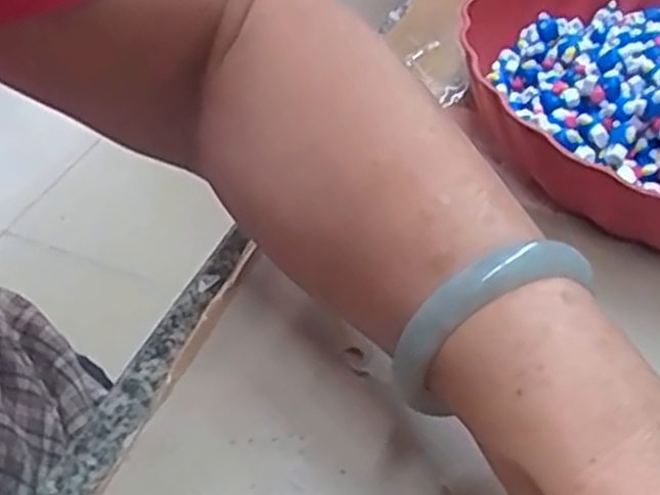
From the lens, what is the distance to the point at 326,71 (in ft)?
0.863

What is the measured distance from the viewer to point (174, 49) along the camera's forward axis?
29.1 cm

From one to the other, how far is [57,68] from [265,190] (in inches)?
4.07

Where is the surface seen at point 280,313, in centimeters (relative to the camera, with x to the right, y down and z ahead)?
(-1.9, 2.7, 31.6)

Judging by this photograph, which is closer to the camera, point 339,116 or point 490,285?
point 490,285

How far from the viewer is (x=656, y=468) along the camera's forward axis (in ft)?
0.566

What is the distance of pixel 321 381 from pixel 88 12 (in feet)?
0.515

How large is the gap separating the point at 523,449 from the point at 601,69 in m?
0.271

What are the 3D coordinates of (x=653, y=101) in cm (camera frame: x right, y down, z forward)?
(14.3, -6.3, 34.9)

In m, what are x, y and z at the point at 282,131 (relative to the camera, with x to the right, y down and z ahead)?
(-0.015, -0.036, 0.263)

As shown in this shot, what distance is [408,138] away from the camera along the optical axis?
0.240 metres

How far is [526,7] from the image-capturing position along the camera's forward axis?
46.8 centimetres

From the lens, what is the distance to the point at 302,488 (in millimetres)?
251

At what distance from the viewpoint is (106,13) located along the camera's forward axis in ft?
0.980

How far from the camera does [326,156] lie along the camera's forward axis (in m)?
0.251

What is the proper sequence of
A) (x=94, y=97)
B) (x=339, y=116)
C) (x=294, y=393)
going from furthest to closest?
(x=94, y=97) > (x=294, y=393) > (x=339, y=116)

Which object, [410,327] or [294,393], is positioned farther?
[294,393]

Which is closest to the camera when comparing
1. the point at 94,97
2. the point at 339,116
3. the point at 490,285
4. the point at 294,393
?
the point at 490,285

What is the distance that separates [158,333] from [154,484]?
74mm

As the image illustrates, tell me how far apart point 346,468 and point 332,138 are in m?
0.107

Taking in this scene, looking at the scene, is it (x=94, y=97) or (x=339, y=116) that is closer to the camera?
(x=339, y=116)

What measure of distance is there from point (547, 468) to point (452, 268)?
2.38 inches

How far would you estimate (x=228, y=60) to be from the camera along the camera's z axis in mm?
279
